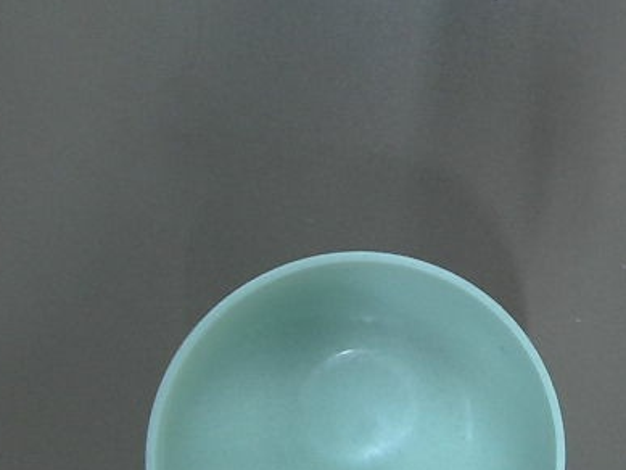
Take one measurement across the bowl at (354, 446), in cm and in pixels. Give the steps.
True span ~ 13.5 cm
Opposite edges: (147, 454), (564, 454)
Apparent span = 564 - 147 = 417 px
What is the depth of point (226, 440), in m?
0.270
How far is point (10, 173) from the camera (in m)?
0.284
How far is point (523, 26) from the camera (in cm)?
29.4
